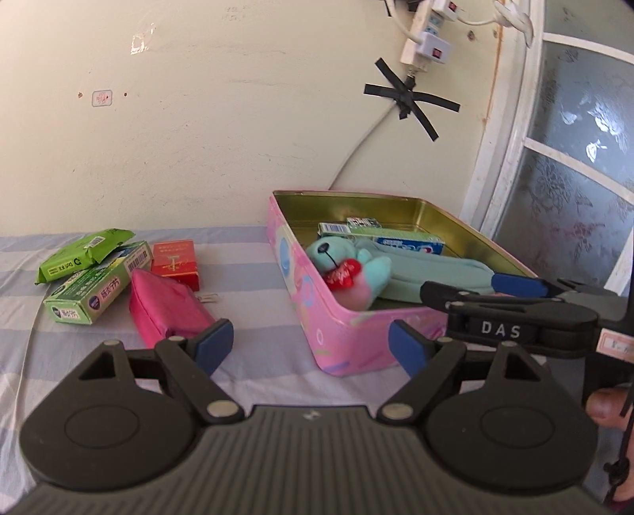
The distance of the teal teddy bear at column 349, row 266 from the red box at column 176, row 264 is about 18.8 cm.
Comparing the toothpaste box at column 396, row 240 with the pink pouch at column 167, row 309, the nearer to the camera is the pink pouch.
The estimated depth of the teal teddy bear at column 349, row 266 from the camera is 28.1 cm.
